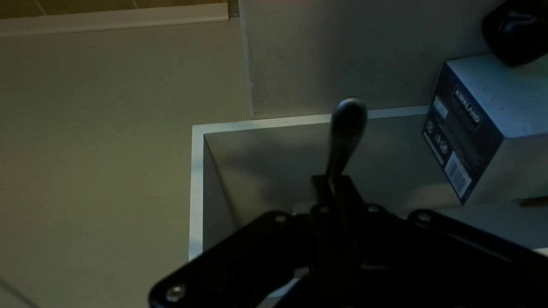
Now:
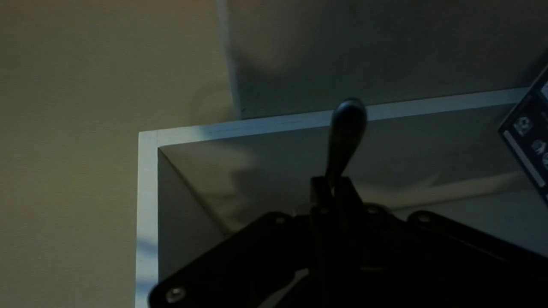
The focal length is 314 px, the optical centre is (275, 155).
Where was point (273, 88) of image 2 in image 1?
[272, 99]
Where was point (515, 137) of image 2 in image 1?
[428, 135]
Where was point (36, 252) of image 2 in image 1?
[90, 236]
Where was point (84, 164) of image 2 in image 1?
[130, 171]
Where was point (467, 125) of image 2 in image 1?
[402, 130]
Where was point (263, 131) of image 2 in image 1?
[266, 126]
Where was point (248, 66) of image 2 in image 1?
[258, 85]
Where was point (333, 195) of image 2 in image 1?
on the gripper
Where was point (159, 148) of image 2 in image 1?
[204, 135]
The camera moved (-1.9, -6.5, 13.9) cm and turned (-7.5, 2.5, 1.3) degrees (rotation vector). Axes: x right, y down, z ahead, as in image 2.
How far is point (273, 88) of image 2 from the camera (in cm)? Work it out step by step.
In image 1: (272, 99)
Lens distortion: small
Without the rotation = (272, 99) rotated by (7.5, -2.5, -1.3) degrees = (256, 55)
Disparity in y = 55 - 88 = -33 px
Pixels from centre = 55 - 155 = -100 px
Depth = (focal length × move down - pixels from centre × move ahead) / disparity = (314 × (-6.5) - (-100) × 13.9) / (-33) = (-2041 - (-1390)) / (-33) = -651 / (-33) = 19.7 cm
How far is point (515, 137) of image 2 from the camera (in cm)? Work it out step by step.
In image 1: (428, 135)
Lens distortion: small
Without the rotation = (428, 135) rotated by (7.5, -2.5, -1.3) degrees = (413, 91)
Disparity in x = 413 - 515 = -102 px
Pixels from centre = 413 - 275 = 138 px
Depth = (focal length × move right - pixels from centre × move ahead) / disparity = (314 × (-1.9) - 138 × 13.9) / (-102) = (-596.6 - 1918.2) / (-102) = -2514.8 / (-102) = 24.7 cm
